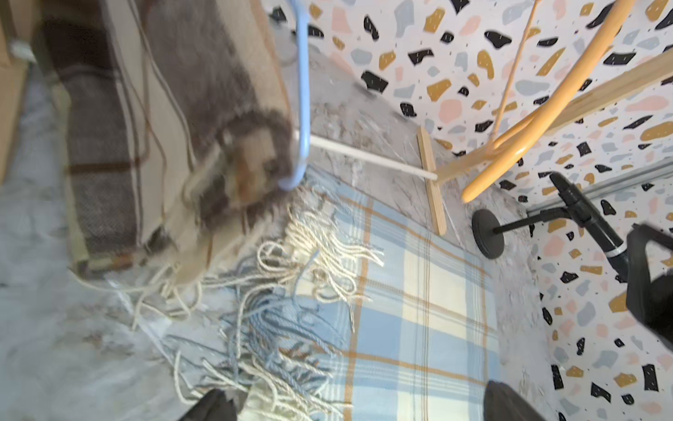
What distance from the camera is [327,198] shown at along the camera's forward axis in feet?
1.444

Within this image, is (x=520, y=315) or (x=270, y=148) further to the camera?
(x=520, y=315)

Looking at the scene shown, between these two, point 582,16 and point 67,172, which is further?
point 582,16

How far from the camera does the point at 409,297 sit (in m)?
0.478

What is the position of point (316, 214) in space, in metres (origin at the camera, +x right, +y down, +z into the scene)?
(-0.024, 0.006, 0.420)

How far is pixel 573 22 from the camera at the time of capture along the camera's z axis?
477 mm

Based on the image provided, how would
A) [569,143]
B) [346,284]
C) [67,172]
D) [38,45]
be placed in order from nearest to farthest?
1. [67,172]
2. [38,45]
3. [346,284]
4. [569,143]

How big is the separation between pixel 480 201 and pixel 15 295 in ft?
2.518

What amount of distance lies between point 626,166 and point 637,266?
74.1 centimetres

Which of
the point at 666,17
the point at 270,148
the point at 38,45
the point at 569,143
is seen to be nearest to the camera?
the point at 270,148

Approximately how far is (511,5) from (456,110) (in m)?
0.205

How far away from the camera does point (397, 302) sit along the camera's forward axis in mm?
460

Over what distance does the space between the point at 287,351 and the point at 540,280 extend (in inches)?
32.65

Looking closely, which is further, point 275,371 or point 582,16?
point 582,16

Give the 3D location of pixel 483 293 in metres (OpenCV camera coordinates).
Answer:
(0.292, 0.154, 0.596)

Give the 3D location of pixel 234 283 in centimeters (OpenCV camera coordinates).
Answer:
(-10.9, 7.6, 35.0)

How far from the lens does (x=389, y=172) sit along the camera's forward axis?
1.841 feet

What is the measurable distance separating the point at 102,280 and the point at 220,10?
256mm

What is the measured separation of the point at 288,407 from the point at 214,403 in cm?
27.0

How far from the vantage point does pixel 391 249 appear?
48.7 centimetres

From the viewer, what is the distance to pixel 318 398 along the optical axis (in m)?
0.345

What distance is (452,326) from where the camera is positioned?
519 millimetres

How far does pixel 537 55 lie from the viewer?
1.733 ft
